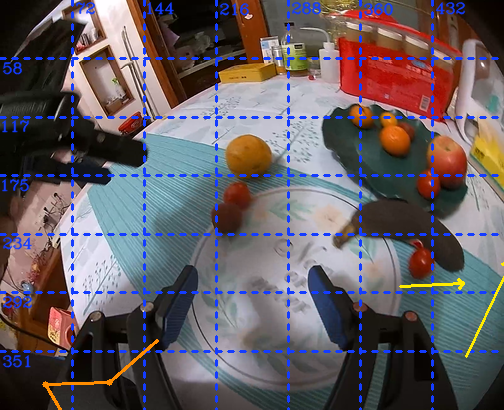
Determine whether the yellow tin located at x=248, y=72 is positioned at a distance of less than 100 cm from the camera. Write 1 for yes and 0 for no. 1
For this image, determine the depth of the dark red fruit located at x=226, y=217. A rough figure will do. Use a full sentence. The dark red fruit located at x=226, y=217 is at a depth of 18 cm.
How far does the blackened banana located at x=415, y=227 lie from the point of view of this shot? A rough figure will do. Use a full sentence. Relative to the camera, the blackened banana located at x=415, y=227 sits at a depth of 13 cm.
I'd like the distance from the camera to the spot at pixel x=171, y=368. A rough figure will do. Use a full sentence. Relative to the camera, the spot at pixel x=171, y=368 sits at a depth of 12 cm.
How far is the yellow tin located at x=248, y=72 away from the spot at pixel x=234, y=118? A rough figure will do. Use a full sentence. The real-world distance between the yellow tin located at x=248, y=72 and the spot at pixel x=234, y=118 is approximately 30 cm.
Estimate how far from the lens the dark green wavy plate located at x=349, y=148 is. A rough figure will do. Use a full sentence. The camera sees the dark green wavy plate located at x=349, y=148 at a depth of 23 cm.
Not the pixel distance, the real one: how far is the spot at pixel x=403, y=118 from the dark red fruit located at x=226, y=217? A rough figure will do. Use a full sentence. Measured in 3D, the distance from the spot at pixel x=403, y=118 to the dark red fruit located at x=226, y=217 is 35 cm.
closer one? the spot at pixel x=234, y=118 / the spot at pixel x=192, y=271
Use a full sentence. The spot at pixel x=234, y=118 and the spot at pixel x=192, y=271 differ in depth, and the closer of them is the spot at pixel x=192, y=271.
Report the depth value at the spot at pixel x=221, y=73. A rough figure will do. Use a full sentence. The distance from the camera to the spot at pixel x=221, y=73 is 54 cm.
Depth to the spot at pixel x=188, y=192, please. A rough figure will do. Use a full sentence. The depth of the spot at pixel x=188, y=192 is 25 cm.
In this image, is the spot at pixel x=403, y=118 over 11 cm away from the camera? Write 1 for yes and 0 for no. 1
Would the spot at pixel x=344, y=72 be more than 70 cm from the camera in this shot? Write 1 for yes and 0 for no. 0
